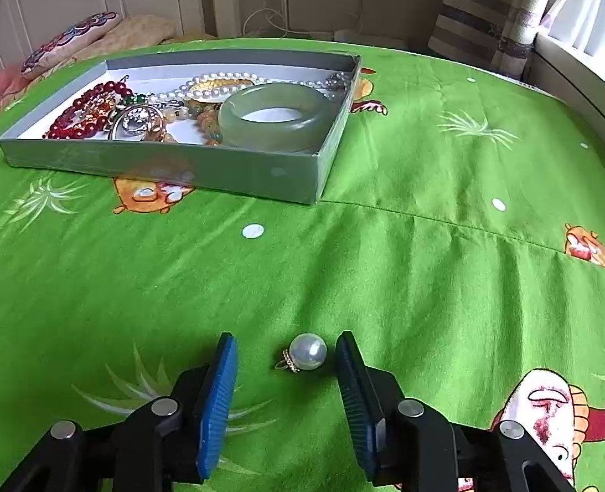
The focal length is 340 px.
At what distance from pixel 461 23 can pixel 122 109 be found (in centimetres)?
70.8

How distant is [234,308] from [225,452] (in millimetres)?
62

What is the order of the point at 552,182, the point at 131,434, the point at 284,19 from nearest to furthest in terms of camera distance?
the point at 131,434 < the point at 552,182 < the point at 284,19

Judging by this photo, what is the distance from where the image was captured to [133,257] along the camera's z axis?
162 millimetres

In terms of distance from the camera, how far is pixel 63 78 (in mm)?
389

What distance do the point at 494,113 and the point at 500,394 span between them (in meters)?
0.27

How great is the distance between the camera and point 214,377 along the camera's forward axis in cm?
8.5

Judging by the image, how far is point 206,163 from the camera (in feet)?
0.58

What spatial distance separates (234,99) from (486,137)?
20.0 centimetres

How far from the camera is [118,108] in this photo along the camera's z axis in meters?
0.23

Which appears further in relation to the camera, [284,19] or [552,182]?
[284,19]

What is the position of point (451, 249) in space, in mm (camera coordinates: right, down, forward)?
(76, 1, 162)

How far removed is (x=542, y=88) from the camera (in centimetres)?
40.8

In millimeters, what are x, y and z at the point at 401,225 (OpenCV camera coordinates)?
(52, -11, 173)

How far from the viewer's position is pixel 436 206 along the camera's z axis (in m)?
0.18

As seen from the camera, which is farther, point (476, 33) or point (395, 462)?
point (476, 33)

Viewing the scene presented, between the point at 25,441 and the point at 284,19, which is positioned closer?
the point at 25,441

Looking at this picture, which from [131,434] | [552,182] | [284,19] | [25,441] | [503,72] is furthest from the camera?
[284,19]

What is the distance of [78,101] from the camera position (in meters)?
0.26

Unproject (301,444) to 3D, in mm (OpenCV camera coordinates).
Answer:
(1, 69, 106)

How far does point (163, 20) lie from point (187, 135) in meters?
1.05

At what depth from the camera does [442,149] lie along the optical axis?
0.732ft

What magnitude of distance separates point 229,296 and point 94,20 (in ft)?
3.81
